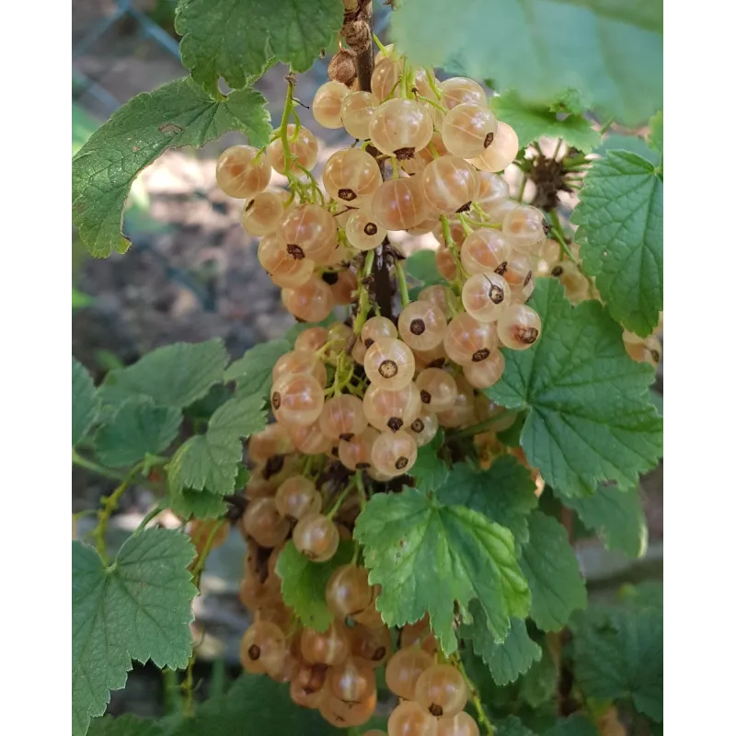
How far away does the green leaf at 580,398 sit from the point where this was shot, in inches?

around 7.7 in

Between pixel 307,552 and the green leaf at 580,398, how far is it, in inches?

around 2.2 in

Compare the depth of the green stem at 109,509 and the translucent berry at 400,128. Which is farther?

the green stem

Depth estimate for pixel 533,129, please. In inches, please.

around 7.9 in

